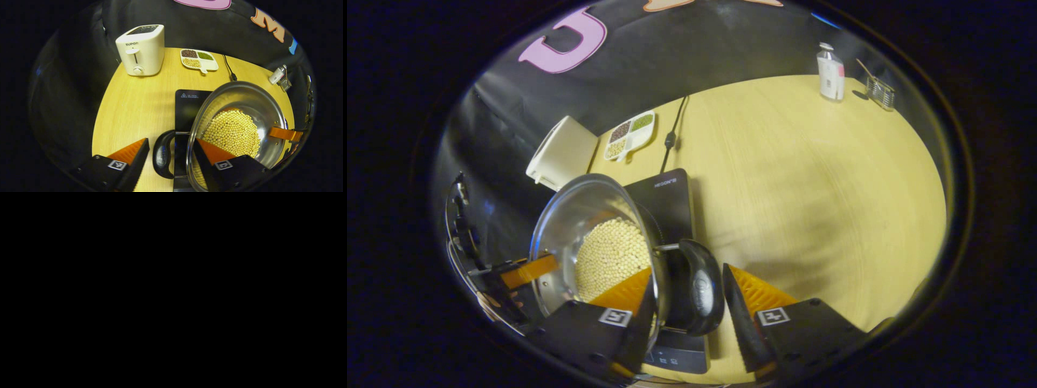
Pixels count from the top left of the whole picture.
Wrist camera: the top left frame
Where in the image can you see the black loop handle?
(162, 155)

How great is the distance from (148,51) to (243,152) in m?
0.375

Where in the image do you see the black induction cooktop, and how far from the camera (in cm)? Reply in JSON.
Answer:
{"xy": [189, 108], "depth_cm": 23.4}

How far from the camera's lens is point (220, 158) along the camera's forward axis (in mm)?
74

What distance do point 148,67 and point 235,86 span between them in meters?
0.251

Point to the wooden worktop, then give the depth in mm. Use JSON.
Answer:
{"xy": [134, 104], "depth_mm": 269}

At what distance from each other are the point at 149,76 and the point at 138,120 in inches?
7.15

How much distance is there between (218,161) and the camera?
2.67 inches

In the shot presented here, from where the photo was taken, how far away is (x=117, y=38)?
0.356 meters

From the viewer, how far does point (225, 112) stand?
18.9cm

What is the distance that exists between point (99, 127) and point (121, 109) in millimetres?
100

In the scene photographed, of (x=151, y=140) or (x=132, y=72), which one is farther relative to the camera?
(x=132, y=72)

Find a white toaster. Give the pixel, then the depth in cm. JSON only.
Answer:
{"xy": [142, 50], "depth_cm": 23.2}

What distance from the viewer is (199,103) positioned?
0.783 feet

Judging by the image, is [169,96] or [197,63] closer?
[169,96]

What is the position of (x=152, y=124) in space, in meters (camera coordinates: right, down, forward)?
(-0.049, 0.084, 0.237)

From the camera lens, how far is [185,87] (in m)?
0.311

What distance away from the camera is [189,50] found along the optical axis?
1.327 ft

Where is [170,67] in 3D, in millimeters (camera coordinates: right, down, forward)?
(-4, -130, 365)

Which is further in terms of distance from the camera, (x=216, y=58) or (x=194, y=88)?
(x=216, y=58)

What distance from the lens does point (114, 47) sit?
40.4 centimetres
